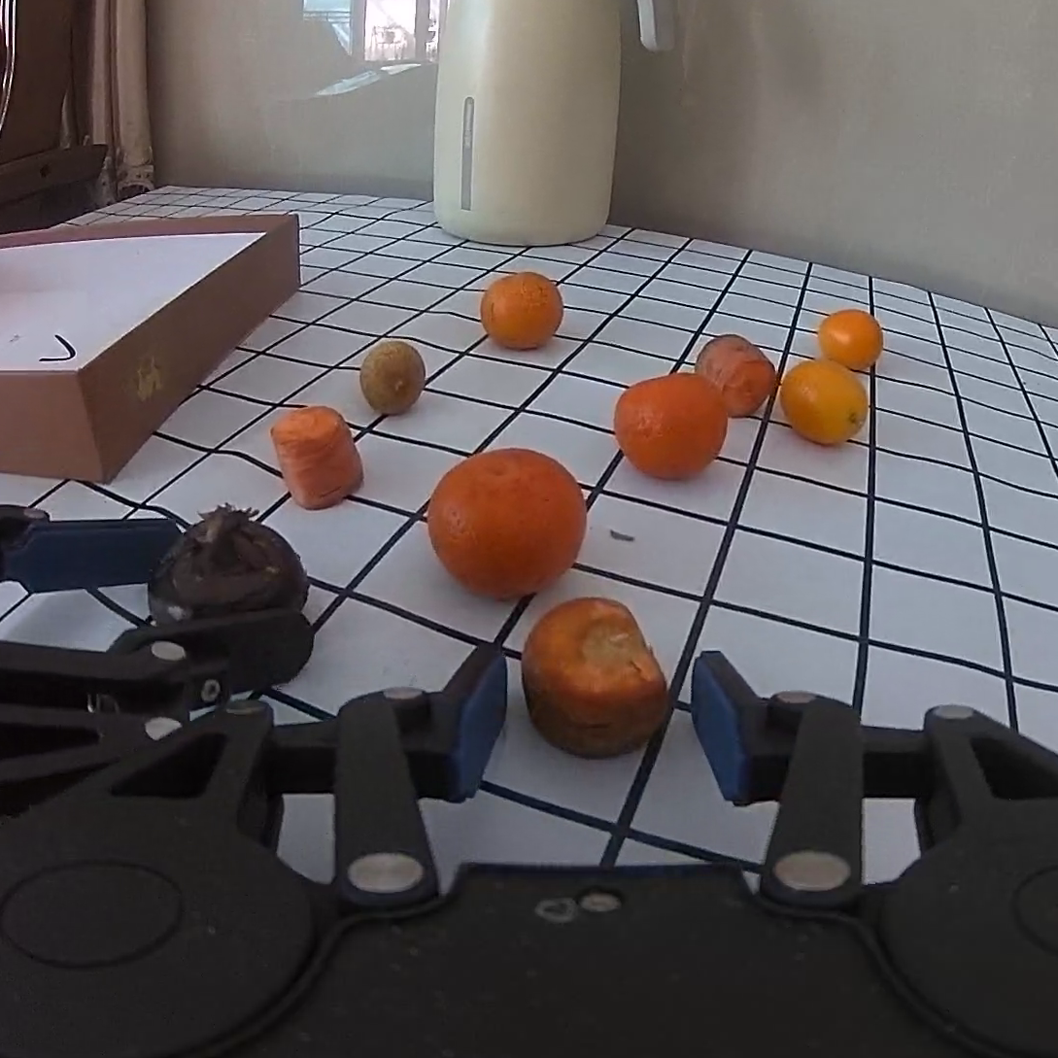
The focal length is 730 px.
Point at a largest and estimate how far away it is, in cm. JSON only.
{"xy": [506, 523], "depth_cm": 18.3}
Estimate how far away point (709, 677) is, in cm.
12.3
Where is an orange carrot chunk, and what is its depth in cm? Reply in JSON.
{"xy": [593, 675], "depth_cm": 15.2}
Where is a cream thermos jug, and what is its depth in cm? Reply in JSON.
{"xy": [527, 67], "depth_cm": 41.4}
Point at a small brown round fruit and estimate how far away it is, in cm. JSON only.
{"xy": [392, 377], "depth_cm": 26.8}
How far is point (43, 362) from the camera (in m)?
0.299
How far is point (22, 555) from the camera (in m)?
0.144
